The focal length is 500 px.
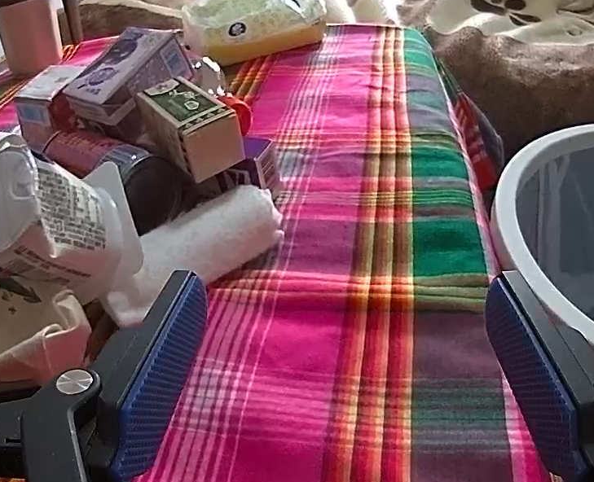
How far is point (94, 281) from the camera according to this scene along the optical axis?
203mm

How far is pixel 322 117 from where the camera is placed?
1.167ft

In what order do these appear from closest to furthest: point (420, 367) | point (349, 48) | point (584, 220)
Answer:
1. point (420, 367)
2. point (584, 220)
3. point (349, 48)

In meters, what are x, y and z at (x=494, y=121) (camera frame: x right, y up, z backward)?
(0.236, 0.139, -0.558)

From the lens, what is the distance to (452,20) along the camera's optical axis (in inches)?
26.62

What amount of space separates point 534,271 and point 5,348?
0.789 ft

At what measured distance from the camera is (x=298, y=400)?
0.185 m

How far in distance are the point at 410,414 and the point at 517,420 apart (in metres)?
0.040

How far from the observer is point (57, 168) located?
0.191 m

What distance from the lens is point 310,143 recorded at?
0.329m

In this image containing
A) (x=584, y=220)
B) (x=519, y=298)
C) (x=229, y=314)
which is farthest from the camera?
(x=584, y=220)

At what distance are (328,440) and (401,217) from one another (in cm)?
13.3

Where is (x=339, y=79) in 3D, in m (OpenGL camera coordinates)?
(0.035, 0.134, -0.403)

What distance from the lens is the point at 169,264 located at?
223 millimetres

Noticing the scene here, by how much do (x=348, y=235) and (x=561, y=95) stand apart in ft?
1.448

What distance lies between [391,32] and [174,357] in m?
0.477

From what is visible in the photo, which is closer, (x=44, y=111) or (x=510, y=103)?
(x=44, y=111)

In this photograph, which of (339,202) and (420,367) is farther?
(339,202)

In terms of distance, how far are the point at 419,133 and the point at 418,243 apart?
0.109 meters

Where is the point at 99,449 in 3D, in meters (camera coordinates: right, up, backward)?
(-0.031, -0.034, -0.071)

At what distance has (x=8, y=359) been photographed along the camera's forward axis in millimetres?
162

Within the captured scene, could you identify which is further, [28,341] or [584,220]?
[584,220]

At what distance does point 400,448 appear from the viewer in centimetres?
16.4
